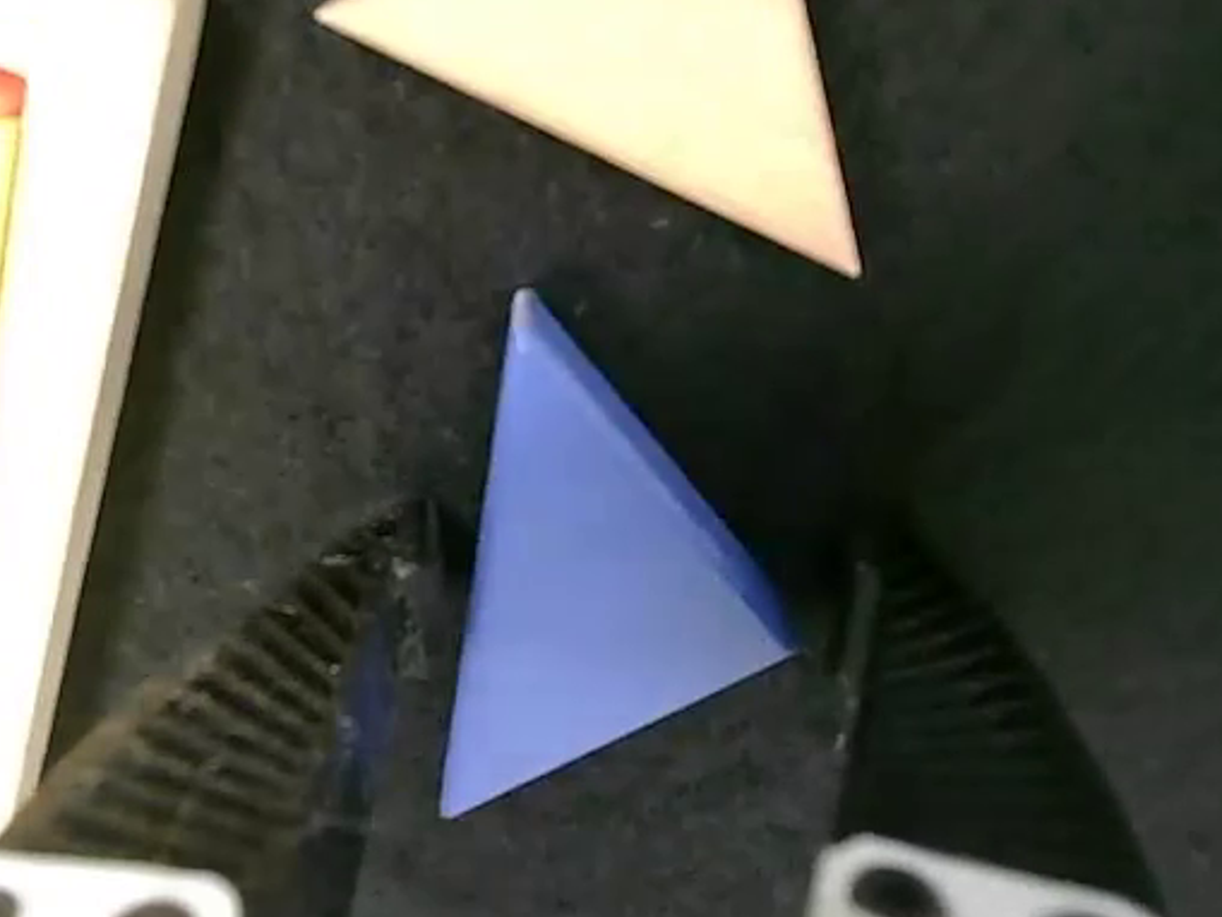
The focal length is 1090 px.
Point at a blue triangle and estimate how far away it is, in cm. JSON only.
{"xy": [620, 606], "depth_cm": 11.2}
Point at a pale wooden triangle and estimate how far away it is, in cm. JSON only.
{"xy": [632, 22], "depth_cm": 8.4}
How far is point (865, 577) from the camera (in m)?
0.107
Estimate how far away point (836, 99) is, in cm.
9.2
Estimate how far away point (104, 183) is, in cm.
9.2
